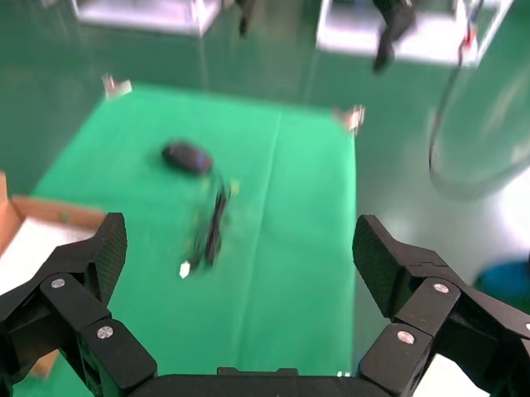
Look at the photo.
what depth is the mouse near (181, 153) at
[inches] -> ~24.6 inches
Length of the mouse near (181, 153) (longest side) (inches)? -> ~3.5 inches
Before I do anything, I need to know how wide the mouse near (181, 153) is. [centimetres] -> ~4.9 centimetres
